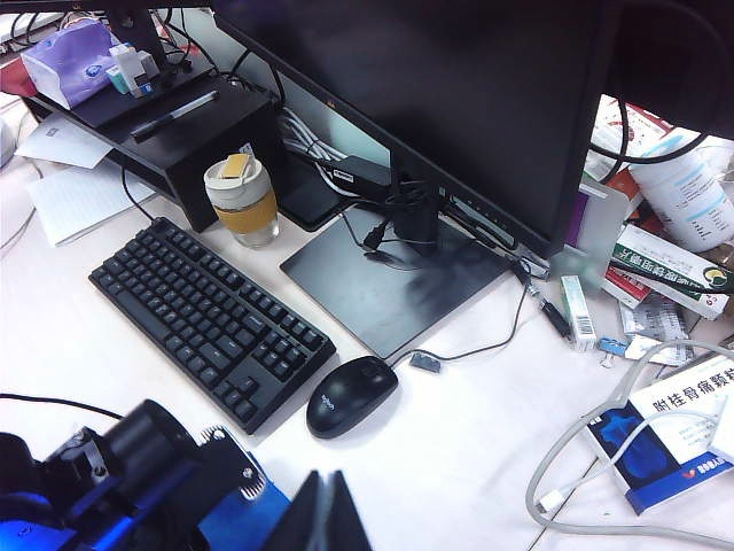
Need the farther of the black keyboard seen at (209,318) and the rag seen at (247,518) from the camera.

The black keyboard

Is the mouse seen at (352,396) farther from the camera than the lidded cup seen at (242,201)? Return a boolean.

False

is the point at (208,511) nearer to camera compared to the point at (552,495)
Return a boolean.

True

